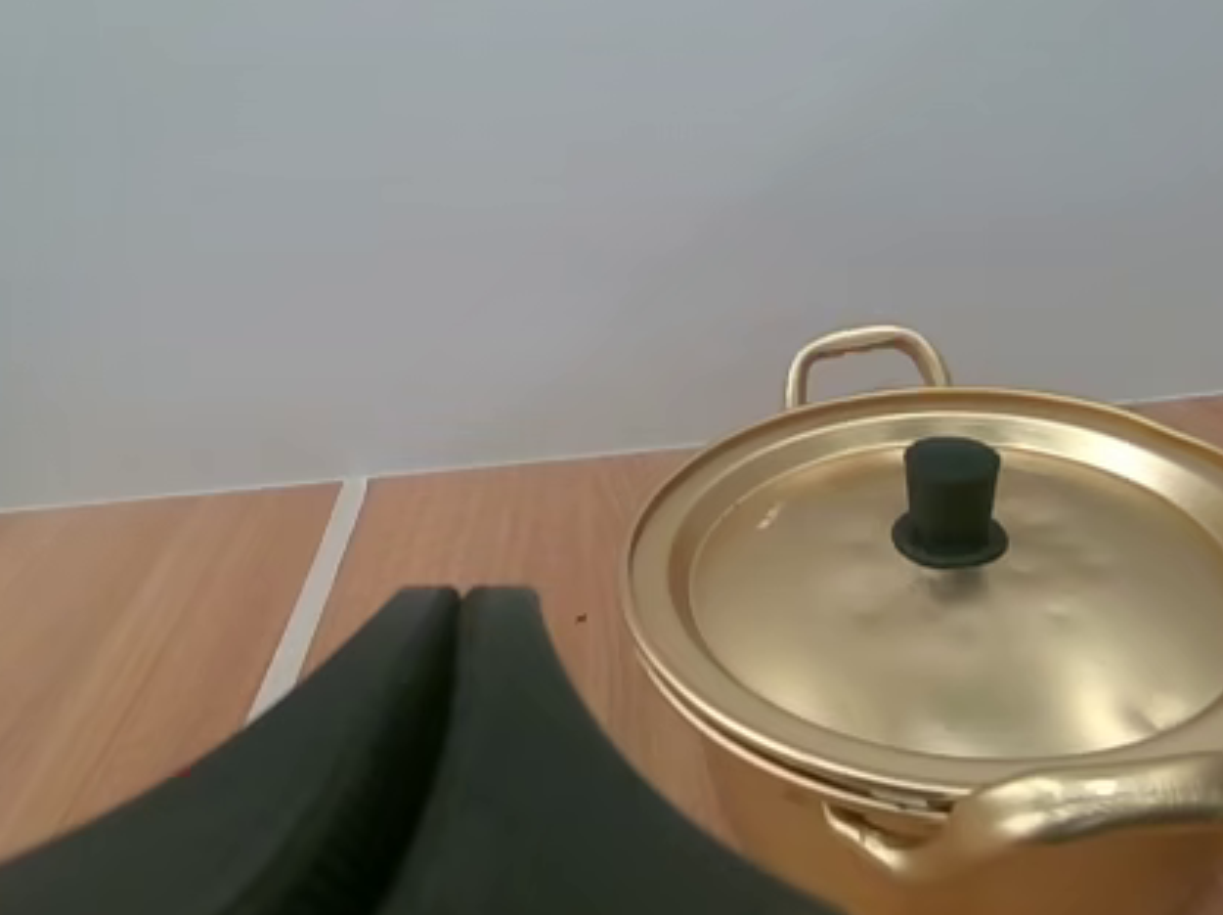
**Question:** Please say which way the black knob must be moved horizontally for it to be centred in this photo.
**Answer:** left

**Question:** Is the black knob narrow enough to be grasped by fingers that can open only to 2 inches? True or false?
**Answer:** true

**Question:** Camera stays still; the pot at 992,646 moves. Right or left to be horizontally centred?
**Answer:** left

